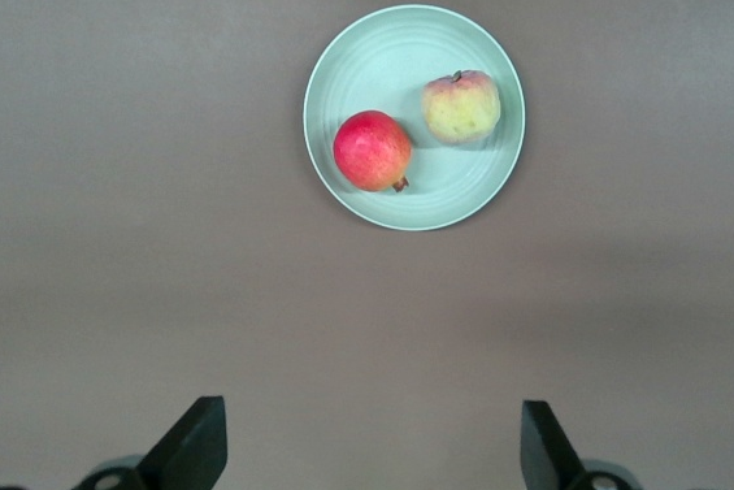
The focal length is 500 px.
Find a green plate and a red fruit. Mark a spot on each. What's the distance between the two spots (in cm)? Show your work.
Green plate: at (377, 64), depth ≈ 52.1 cm
Red fruit: at (372, 147), depth ≈ 47.4 cm
Difference across the image ≈ 9.4 cm
Depth difference = 52.1 - 47.4 = 4.7 cm
Straight-line distance = √(difference across the image² + depth difference²) = √(9.4² + 4.7²) = 10.5 cm
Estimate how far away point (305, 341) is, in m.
0.59
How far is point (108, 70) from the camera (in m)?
0.53
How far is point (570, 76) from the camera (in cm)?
52.1
